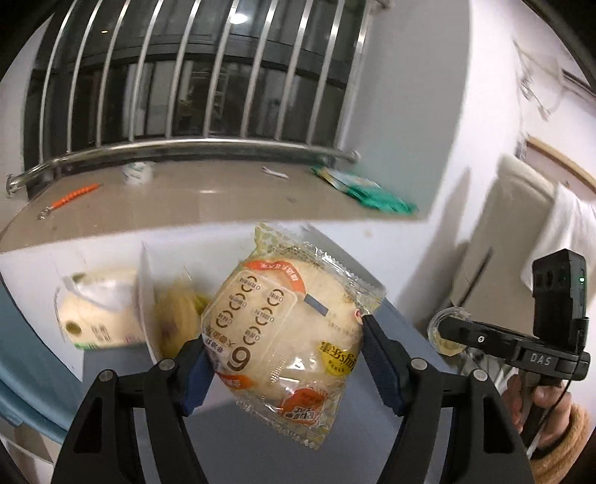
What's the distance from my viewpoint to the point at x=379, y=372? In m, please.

around 0.084 metres

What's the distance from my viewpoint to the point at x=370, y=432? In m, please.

around 0.219 metres

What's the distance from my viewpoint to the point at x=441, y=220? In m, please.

around 0.694 metres

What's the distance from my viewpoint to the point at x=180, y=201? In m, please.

around 0.414 metres

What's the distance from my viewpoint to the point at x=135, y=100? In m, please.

around 0.448 metres

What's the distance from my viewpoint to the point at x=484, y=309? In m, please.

around 0.599 metres

